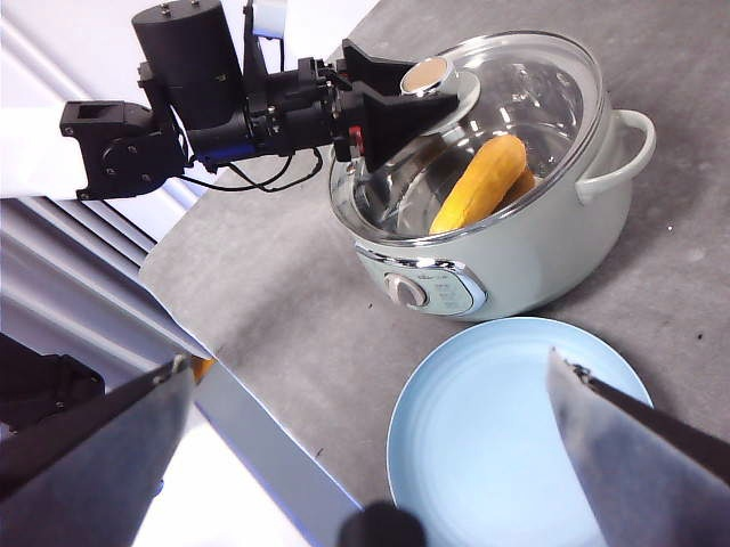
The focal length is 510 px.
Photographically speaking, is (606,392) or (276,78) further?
(276,78)

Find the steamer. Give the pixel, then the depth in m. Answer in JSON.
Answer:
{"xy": [536, 245], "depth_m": 0.379}

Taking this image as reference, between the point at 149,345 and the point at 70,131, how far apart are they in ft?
4.987

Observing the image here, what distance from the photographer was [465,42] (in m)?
0.487

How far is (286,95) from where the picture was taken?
357mm

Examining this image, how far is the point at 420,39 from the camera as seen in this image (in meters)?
0.854

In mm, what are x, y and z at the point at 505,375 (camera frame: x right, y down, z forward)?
(110, 87, 431)

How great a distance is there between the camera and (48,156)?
0.345 m

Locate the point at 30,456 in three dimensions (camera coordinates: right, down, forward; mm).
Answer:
(-47, 25, 70)

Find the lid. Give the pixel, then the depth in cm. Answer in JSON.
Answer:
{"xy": [536, 86], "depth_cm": 46.0}

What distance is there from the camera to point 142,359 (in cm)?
170.0

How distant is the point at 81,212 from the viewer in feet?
4.782

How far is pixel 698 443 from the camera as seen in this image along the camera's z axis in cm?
7.1

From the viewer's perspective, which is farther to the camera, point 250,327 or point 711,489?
point 250,327

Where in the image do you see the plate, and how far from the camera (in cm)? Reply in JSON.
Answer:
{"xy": [513, 422], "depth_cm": 40.5}

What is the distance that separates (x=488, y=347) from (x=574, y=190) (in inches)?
6.05

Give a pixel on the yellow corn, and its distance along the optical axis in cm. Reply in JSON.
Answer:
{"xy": [479, 182], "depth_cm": 45.9}

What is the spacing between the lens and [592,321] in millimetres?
427

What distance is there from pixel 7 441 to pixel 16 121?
1.124 feet

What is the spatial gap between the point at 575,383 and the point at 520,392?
33.6cm

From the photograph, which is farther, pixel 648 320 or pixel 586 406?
pixel 648 320
